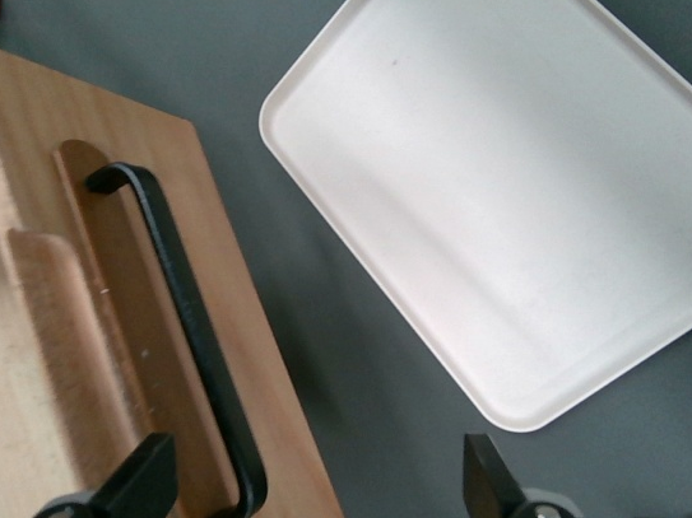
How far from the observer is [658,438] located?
359 mm

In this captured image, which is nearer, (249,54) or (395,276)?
(395,276)

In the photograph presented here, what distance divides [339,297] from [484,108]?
0.674 feet

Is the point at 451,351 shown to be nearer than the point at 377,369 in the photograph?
Yes

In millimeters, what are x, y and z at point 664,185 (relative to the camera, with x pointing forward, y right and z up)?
(353, 229, 53)

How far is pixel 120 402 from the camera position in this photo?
0.613 ft

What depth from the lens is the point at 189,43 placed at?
1.693 feet

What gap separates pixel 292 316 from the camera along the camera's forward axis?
480mm

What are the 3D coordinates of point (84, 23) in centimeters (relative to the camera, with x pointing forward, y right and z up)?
(57.4, -30.4, 27.5)

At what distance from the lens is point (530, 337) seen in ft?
1.286

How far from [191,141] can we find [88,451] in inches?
7.64

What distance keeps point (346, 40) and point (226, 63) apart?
0.433 ft

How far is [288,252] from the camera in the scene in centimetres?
47.9

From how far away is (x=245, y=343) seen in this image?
0.891 feet

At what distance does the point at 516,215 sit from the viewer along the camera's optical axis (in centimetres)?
39.3

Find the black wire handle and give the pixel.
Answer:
(193, 339)

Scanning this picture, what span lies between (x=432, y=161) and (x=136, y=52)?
0.359m

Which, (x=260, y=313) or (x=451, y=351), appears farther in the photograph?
(x=451, y=351)
